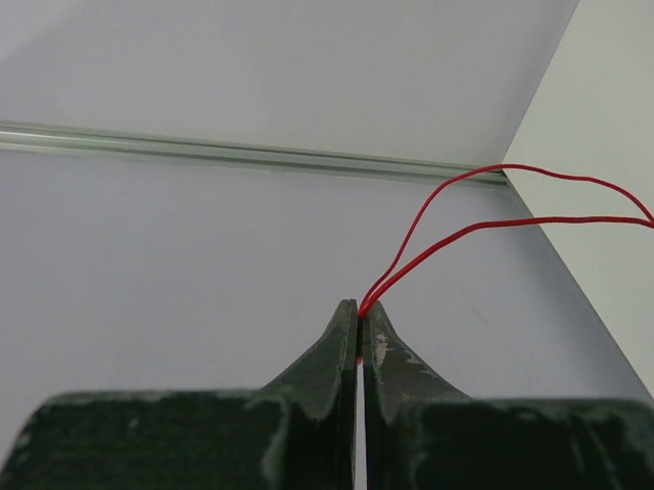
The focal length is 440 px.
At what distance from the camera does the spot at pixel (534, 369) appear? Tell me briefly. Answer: Roughly 0.519 metres.
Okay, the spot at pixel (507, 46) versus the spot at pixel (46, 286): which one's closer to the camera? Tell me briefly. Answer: That's the spot at pixel (46, 286).
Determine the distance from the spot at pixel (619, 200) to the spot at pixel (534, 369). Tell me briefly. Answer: My estimate is 0.233 metres.
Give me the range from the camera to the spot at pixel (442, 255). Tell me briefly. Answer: Roughly 0.648 metres.
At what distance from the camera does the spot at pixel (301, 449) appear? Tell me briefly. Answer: 0.039 metres from the camera.
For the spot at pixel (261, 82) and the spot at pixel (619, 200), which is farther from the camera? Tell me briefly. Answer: The spot at pixel (261, 82), by depth.
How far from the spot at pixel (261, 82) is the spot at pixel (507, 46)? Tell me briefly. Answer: Somewhere around 0.378 metres.
